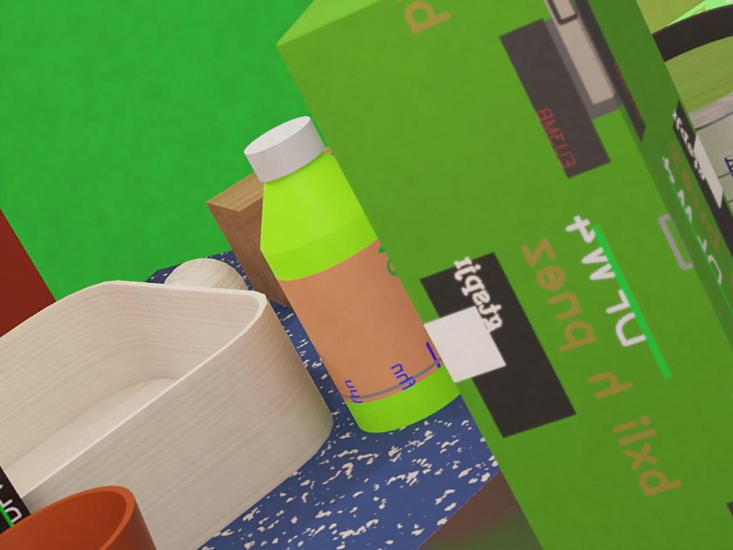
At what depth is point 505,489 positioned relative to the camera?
0.607 meters

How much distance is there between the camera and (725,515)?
46.0cm

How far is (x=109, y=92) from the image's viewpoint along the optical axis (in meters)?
4.196

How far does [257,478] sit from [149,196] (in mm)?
3583

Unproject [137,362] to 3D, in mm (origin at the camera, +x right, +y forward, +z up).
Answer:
(-121, 921, -46)

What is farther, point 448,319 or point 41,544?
point 41,544

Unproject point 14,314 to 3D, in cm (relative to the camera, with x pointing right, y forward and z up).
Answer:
(-24.0, 119.1, -2.7)

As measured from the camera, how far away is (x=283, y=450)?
72.8 cm

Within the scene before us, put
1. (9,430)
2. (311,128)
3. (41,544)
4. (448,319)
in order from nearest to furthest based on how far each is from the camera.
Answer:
(448,319) < (41,544) < (311,128) < (9,430)

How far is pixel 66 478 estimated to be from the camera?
0.679 meters

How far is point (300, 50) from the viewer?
0.431 metres

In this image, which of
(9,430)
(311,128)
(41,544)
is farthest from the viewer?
(9,430)

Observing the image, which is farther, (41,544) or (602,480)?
(41,544)

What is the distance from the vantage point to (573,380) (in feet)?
1.486

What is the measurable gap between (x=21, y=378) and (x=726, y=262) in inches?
20.71

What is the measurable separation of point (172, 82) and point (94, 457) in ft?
11.939

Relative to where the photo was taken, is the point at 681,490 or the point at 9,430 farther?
the point at 9,430

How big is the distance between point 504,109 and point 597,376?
0.249ft

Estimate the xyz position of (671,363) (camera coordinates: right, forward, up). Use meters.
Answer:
(0.078, 0.444, -0.022)

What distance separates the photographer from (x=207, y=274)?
35.64 inches

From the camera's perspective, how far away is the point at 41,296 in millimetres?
1211

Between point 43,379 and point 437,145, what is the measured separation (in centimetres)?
52.6

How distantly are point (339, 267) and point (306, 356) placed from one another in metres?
0.163
